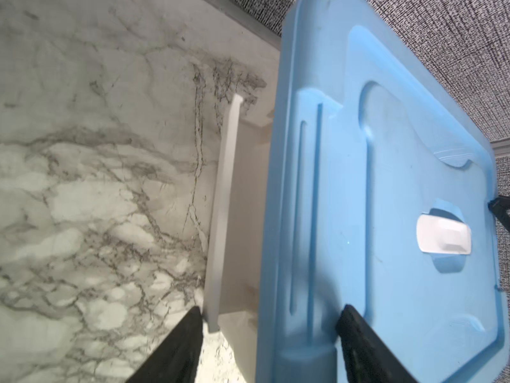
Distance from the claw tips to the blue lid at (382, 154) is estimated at 0.106 meters.
